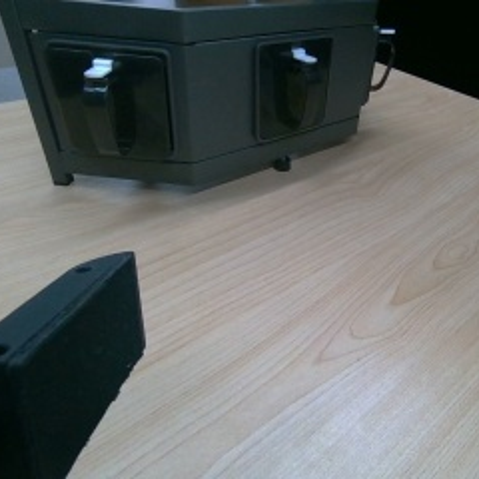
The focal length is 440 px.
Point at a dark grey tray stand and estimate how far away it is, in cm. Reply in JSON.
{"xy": [206, 90], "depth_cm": 31.2}
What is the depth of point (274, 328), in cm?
25.6
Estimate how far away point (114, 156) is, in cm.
33.3
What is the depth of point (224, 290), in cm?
27.8
